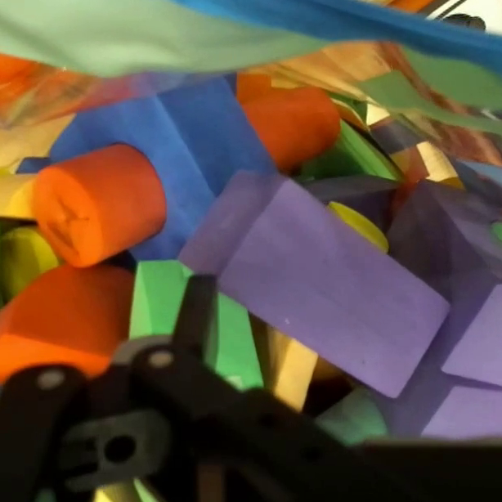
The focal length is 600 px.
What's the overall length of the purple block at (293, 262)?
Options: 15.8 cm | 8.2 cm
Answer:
8.2 cm
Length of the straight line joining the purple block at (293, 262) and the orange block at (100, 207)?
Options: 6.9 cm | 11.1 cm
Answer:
6.9 cm
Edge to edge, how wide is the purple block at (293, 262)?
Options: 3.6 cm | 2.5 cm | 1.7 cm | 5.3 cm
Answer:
3.6 cm
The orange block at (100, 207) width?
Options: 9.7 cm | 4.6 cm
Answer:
4.6 cm
